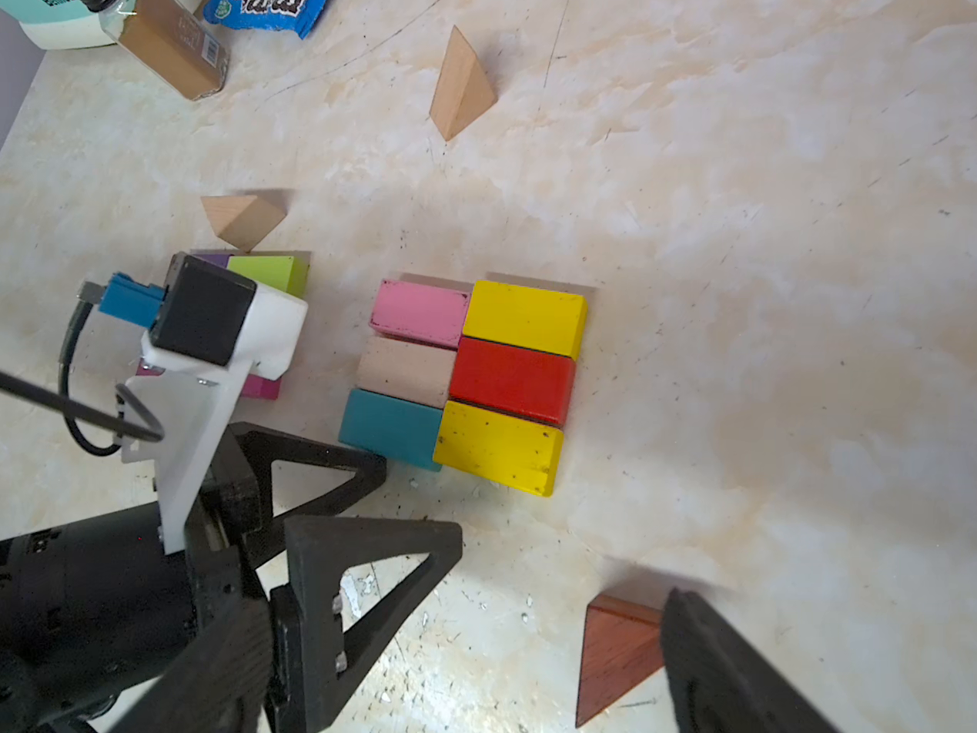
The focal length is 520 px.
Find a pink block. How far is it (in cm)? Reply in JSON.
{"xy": [416, 313], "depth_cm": 29.7}
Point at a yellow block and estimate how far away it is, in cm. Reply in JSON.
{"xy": [503, 448], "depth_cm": 25.6}
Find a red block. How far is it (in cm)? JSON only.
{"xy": [518, 380], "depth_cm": 26.4}
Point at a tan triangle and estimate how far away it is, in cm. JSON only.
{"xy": [462, 92], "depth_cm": 31.4}
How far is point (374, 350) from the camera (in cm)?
30.6
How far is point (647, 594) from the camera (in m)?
0.230
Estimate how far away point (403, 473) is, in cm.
29.1
